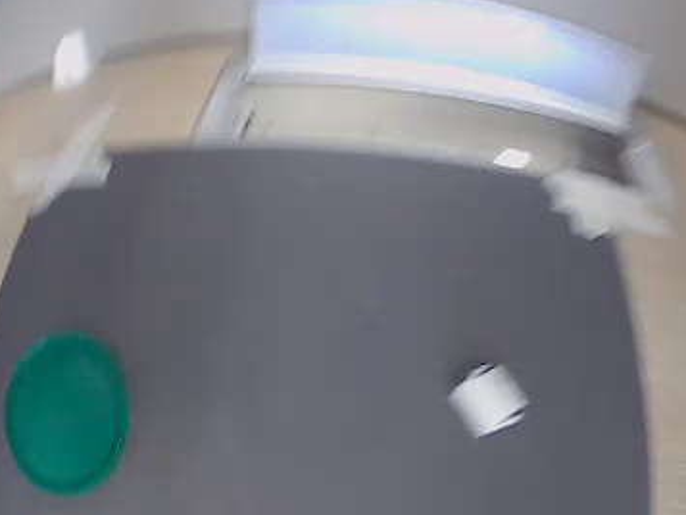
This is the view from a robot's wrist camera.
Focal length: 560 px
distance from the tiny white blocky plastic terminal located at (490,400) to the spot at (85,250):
23.8 cm
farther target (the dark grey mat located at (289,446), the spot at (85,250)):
the spot at (85,250)
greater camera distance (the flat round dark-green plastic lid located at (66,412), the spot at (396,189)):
the spot at (396,189)
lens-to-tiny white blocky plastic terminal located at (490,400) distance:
23.5 cm
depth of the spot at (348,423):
23.6 cm
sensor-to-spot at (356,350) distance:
25.6 cm
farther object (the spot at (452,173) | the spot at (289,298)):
the spot at (452,173)
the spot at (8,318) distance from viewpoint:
25.4 cm
